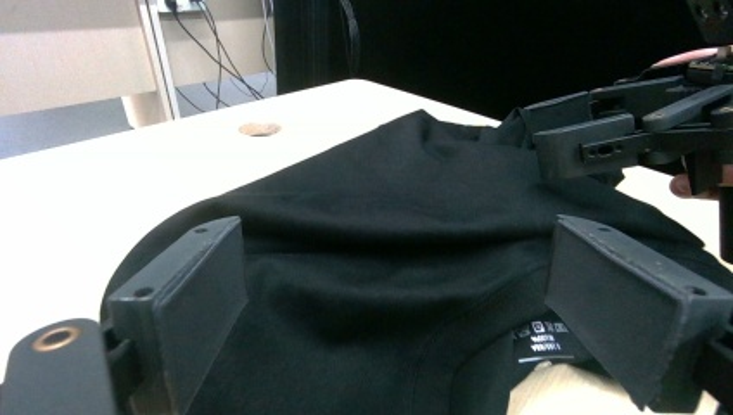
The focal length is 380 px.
Camera-to-spot at (707, 73) range?
(A) 47 millimeters (B) 94 millimeters (C) 187 millimeters
Answer: C
Looking at this photo, is the spot at (645, 197) or the spot at (678, 80) farther from where the picture was taken?
(A) the spot at (678, 80) (B) the spot at (645, 197)
Answer: B
what is distance of the spot at (621, 319) to the camera
(A) 73 millimeters (B) 103 millimeters
Answer: A
From the viewpoint of this shot, is the spot at (227, 274) under 200 millimeters away?
(A) No (B) Yes
Answer: B
Let me know the depth of the spot at (128, 320).
(A) 109 millimeters (B) 63 millimeters
Answer: B
